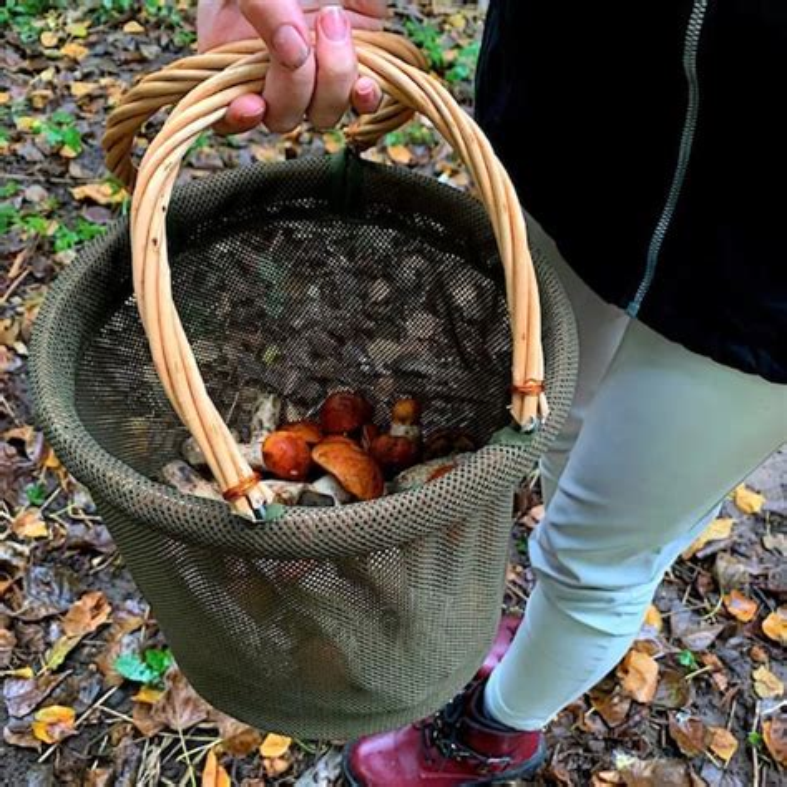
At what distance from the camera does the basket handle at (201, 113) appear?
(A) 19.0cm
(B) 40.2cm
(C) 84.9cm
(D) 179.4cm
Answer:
(C) 84.9cm
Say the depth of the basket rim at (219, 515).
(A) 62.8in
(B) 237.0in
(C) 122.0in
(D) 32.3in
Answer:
(D) 32.3in
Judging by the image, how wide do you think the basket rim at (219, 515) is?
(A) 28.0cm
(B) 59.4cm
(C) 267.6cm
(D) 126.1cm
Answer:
(A) 28.0cm
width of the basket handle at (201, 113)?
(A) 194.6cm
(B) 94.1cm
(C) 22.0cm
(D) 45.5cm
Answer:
(C) 22.0cm
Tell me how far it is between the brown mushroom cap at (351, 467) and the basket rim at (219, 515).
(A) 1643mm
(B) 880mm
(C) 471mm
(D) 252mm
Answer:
(D) 252mm
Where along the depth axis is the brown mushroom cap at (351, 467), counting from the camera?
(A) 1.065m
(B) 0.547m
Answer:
(A) 1.065m
